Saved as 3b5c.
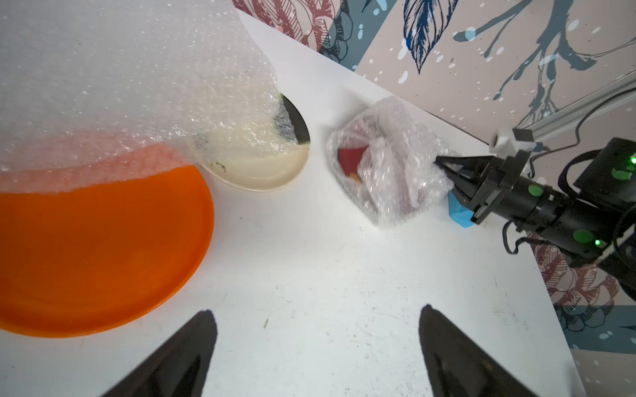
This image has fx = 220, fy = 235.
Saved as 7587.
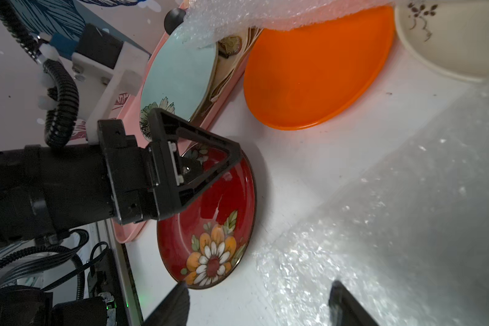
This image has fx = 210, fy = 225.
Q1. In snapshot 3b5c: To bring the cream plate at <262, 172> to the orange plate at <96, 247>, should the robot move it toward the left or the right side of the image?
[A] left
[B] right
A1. A

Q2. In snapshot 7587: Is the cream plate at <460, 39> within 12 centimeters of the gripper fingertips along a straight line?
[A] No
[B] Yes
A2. A

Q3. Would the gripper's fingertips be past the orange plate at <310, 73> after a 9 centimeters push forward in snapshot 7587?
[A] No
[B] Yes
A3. A

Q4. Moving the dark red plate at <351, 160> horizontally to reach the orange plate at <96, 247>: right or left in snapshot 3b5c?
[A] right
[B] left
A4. B

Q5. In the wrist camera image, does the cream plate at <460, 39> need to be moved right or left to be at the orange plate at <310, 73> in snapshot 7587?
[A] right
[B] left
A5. B

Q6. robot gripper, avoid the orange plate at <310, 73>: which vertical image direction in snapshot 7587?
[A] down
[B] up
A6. A

